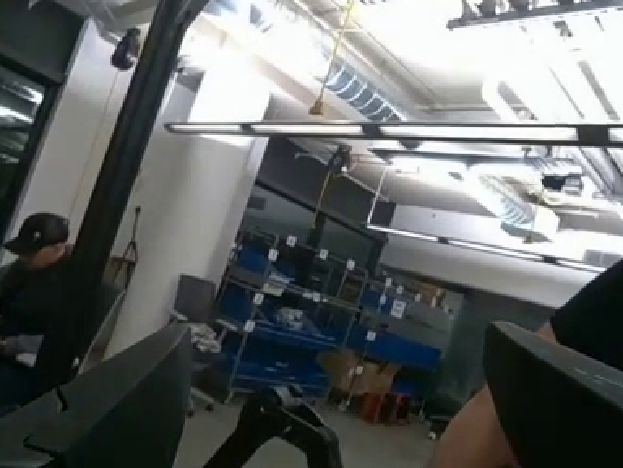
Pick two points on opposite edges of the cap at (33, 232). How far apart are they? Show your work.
Physical span ≈ 28.6 cm
Endpoints: (4, 243), (67, 221)
Apparent span = √((67 − 4)² + (243 − 221)²) = 67 px
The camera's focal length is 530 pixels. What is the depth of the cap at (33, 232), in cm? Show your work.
Depth = focal length × physical span ÷ apparent span = 530 × 28.6 ÷ 67 = 226.2 cm
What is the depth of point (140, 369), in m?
0.081
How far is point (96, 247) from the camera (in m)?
0.650
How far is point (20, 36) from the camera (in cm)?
448.3
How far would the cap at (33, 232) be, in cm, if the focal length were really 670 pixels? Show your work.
Depth = focal length × physical span ÷ apparent span = 670 × 28.6 ÷ 67 = 286.0 cm
